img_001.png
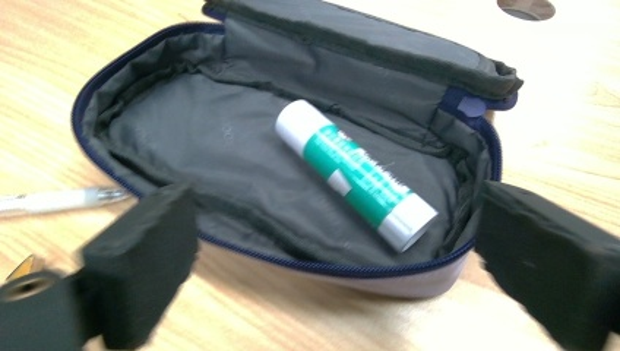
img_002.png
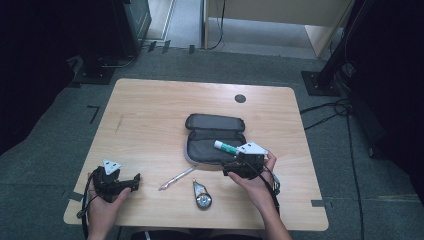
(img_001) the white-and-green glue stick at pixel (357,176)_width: 23 mm.
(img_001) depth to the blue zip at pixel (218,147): 189 mm.
